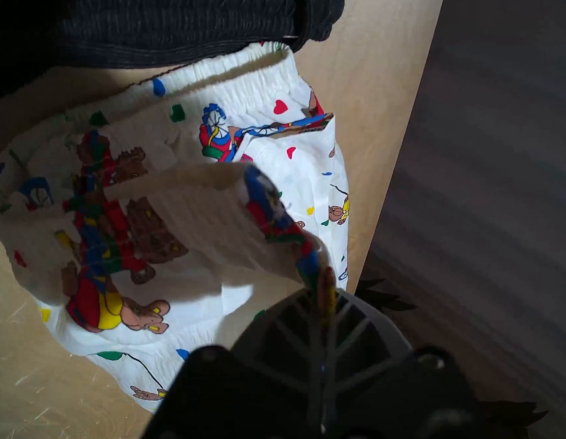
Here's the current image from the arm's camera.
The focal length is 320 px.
Report the depth value at the spot at (x=334, y=171). Measure in centimeters.
Answer:
25.6
What is the range offset of the spot at (x=483, y=227) behind the spot at (x=26, y=82), in centimeters?
Answer:
74.4
Let me know the depth of the spot at (x=252, y=108). Measure in centimeters.
Answer:
16.3
i need the depth for the spot at (x=415, y=298)
Measure in centimeters.
Answer:
123.7
Tell me the distance from the viewpoint to the spot at (x=29, y=84). Measure in centimeters.
Answer:
11.0
Please tell me the depth of the spot at (x=316, y=231) as seen from the camera. Measure in centimeters.
Answer:
30.4
From the spot at (x=483, y=227), how far is the spot at (x=26, y=82), in centimeters?
Answer:
100.7
